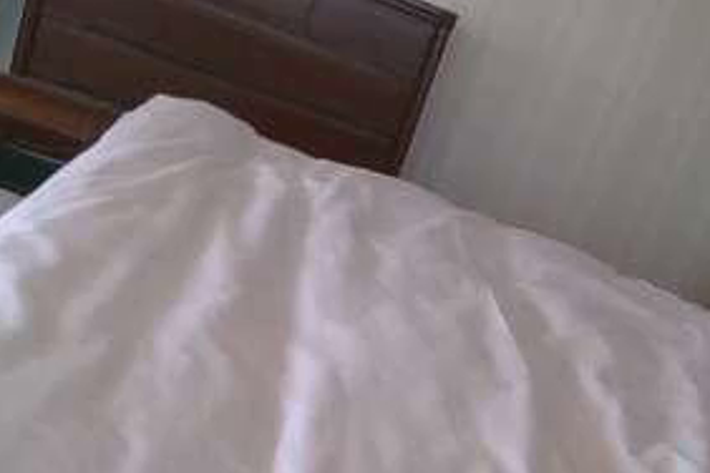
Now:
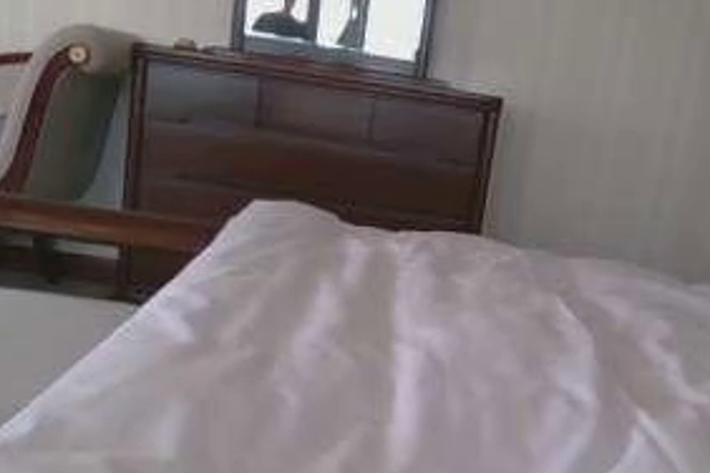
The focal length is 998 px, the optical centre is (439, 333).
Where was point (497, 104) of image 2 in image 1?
[450, 20]
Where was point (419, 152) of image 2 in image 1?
[356, 54]
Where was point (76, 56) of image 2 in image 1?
out of view
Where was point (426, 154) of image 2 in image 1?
[364, 59]
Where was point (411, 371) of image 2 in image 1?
[306, 399]
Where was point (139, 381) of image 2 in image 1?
out of view
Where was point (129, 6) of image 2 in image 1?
out of view
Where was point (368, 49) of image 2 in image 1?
out of view
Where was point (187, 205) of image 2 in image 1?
[89, 60]
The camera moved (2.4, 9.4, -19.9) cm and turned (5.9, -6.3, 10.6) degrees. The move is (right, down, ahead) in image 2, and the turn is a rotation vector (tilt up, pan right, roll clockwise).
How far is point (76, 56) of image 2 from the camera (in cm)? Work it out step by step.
Match in image 1: out of view, so can't triangulate
Estimated depth ≈ 277.7 cm
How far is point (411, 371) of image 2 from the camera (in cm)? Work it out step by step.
Match in image 1: (306, 399)
Lens distortion: small
Corrected for the turn = (306, 399) rotated by (-5.9, 6.3, -10.6) degrees = (439, 515)
Shift in y = 515 − 371 = 144 px
Pixels from centre = 515 − 333 = 182 px
Depth = (focal length × move down − pixels from centre × move ahead) ÷ shift = (998 × 9.4 − 182 × (-19.9)) ÷ 144 = (9381.2 − (-3621.8)) ÷ 144 = 13003 ÷ 144 = 90.3 cm
